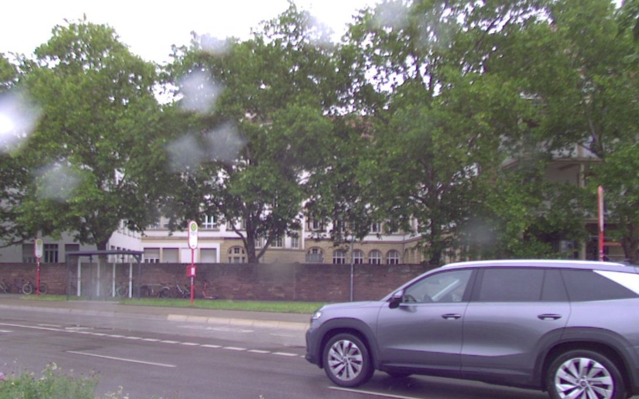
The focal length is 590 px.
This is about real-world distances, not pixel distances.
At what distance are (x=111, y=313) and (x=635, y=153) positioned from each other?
25703mm

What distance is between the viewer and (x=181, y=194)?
118ft

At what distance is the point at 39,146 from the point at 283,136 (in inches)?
559

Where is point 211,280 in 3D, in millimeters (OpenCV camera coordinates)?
(-6876, 5005, 36524)

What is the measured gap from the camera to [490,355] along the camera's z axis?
6746 millimetres

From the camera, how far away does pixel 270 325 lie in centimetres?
1778

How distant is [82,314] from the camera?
75.3 feet

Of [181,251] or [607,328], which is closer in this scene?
[607,328]

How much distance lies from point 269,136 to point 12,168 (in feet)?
56.2

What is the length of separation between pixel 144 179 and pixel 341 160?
10.8 meters

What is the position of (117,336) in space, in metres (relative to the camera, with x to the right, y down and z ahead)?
(-5.39, 3.53, 14.87)

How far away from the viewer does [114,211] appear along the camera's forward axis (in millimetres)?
39311

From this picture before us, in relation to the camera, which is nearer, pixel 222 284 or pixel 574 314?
pixel 574 314

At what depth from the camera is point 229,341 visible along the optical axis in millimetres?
14528

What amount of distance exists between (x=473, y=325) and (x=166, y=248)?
6391 centimetres

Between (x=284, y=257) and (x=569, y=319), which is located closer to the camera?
(x=569, y=319)

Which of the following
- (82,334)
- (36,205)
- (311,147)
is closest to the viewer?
(82,334)

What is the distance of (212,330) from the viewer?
1698 centimetres

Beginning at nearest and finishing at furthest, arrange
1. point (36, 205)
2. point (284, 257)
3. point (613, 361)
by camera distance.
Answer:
point (613, 361)
point (36, 205)
point (284, 257)

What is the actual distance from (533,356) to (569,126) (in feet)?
119

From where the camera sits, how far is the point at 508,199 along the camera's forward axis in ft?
106

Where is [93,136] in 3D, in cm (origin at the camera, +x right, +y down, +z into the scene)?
(-1369, -378, 3459)

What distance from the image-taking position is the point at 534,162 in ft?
138
